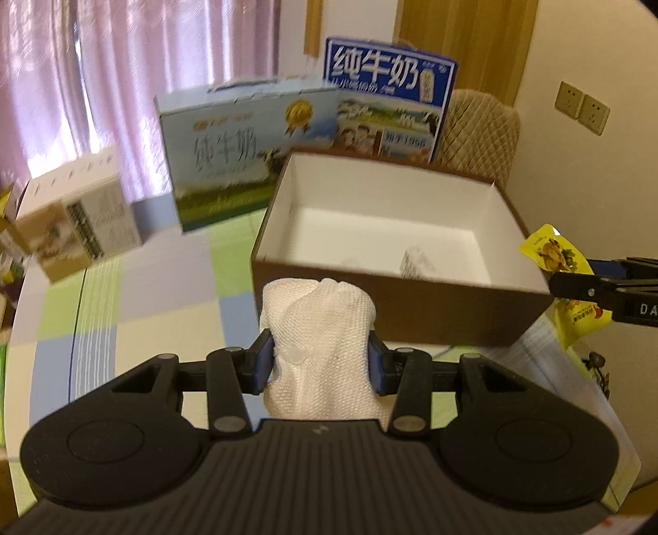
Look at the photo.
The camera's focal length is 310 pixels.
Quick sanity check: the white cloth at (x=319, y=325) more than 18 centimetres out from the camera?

No

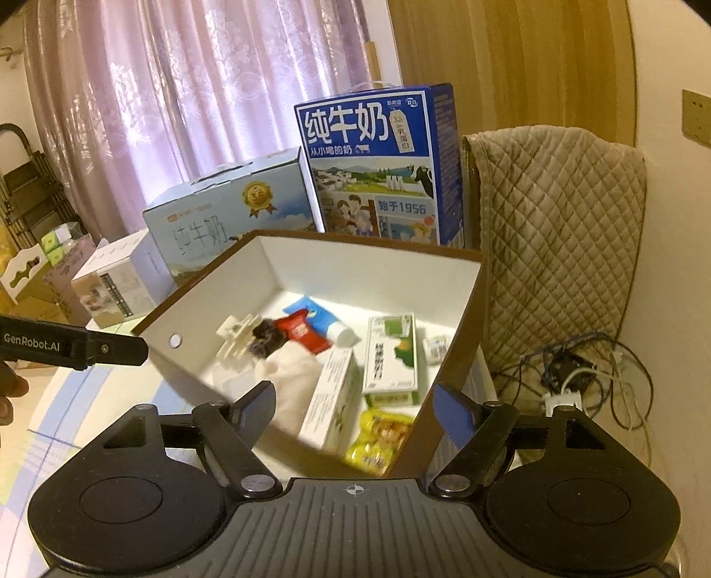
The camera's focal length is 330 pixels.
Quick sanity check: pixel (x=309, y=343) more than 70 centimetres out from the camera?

No

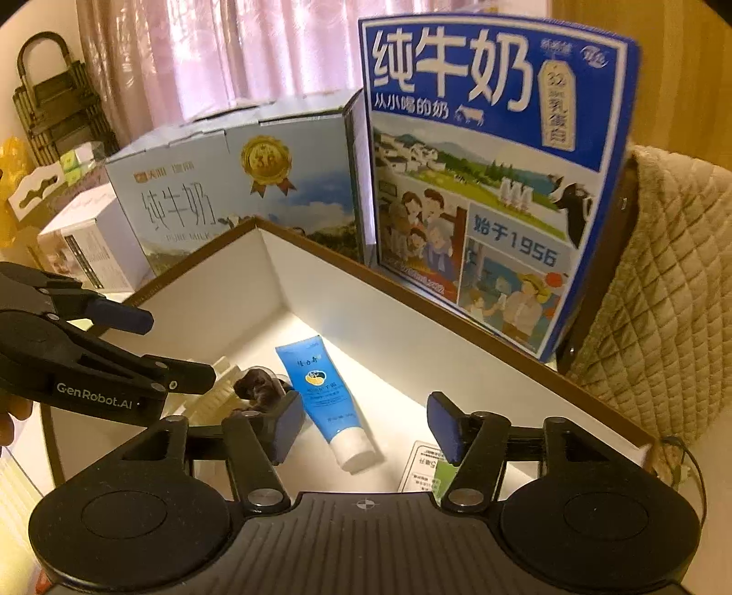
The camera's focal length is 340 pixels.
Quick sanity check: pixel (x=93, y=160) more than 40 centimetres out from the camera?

Yes

